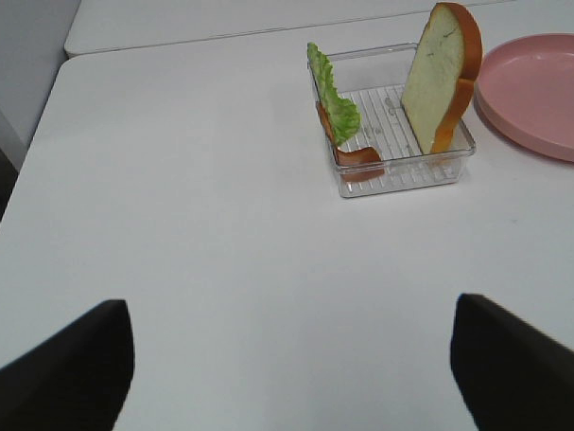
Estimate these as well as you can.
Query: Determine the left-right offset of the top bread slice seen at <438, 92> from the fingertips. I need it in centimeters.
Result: 14.9 centimeters to the right
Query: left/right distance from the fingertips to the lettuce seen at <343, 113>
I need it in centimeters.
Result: 5.9 centimeters to the right
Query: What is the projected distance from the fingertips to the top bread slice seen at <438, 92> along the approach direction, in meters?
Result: 0.363 meters
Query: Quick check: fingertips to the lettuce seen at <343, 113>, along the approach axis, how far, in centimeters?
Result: 37.5 centimeters
